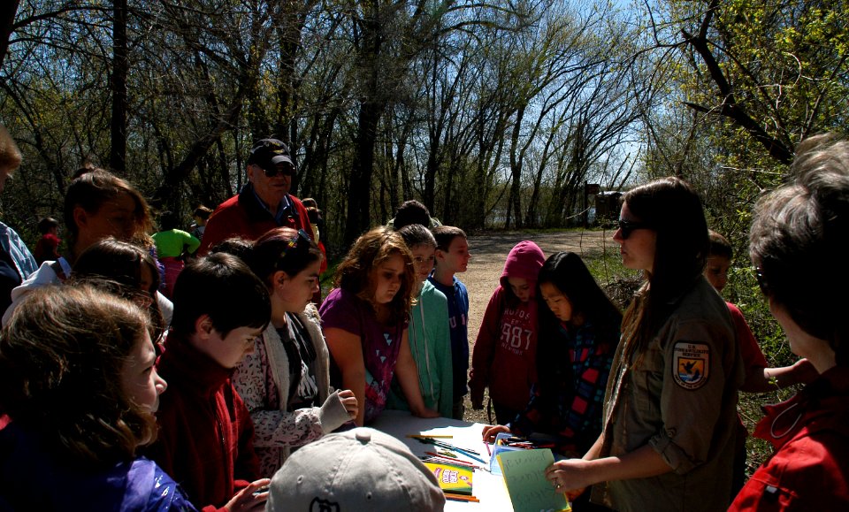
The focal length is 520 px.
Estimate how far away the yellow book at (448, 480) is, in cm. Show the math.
Opposite edges: (424, 464), (473, 470)
Actual size ≈ 18.1 cm
Apparent size = √((473 − 424)² + (470 − 464)²) = 49 px
Distance from the camera = focal length × actual size ÷ apparent size = 520 × 18.1 ÷ 49 = 192.1 cm
